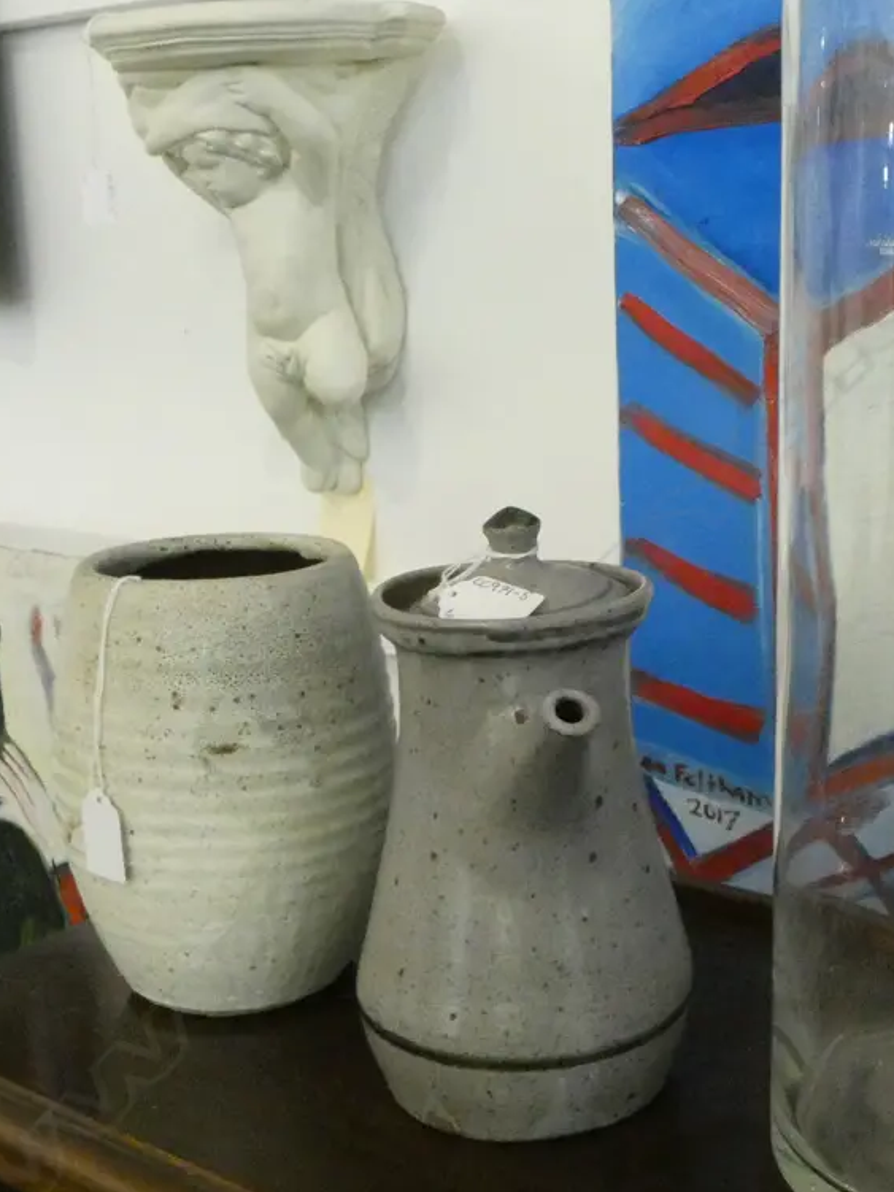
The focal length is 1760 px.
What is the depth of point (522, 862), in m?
0.618
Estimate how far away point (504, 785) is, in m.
0.618
